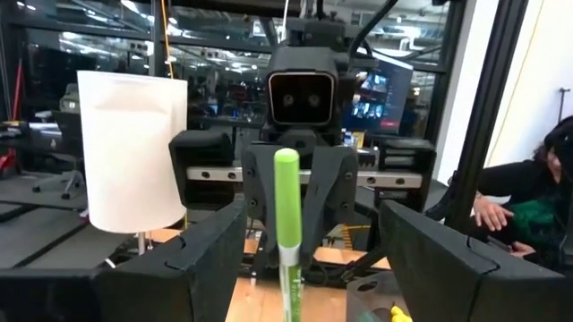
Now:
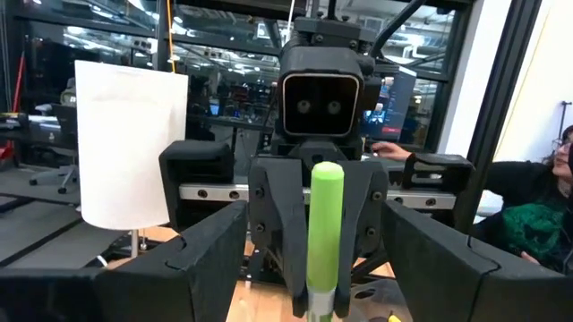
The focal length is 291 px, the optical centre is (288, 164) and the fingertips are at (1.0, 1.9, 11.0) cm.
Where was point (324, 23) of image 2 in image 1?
[312, 23]
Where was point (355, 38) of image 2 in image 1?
[341, 35]
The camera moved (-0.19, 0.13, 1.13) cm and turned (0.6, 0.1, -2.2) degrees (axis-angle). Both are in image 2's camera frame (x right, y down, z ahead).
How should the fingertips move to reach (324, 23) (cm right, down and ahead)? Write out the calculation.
Match in image 1: (312, 23)
Lens distortion: small
Without the rotation = (312, 23) rotated by (-0.6, -0.1, 2.2) degrees = (317, 28)
Disparity in x = 317 − 324 = -7 px, too small to triangulate
Estimated depth ≈ 21.3 cm
Right of the camera = (x − centre x) × depth / focal length = (324 − 288) × 21.3 / 291 = 2.6 cm
Down from the camera = (y − centre y) × depth / focal length = (23 − 164) × 21.3 / 291 = -10.3 cm
Offset = (right, down, depth) − fingertips = (2.6, -10.3, 21.3) − (1.0, 1.9, 11.0) = (1.6, -12.2, 10.3) cm
Would the fingertips close on that exact spot? no
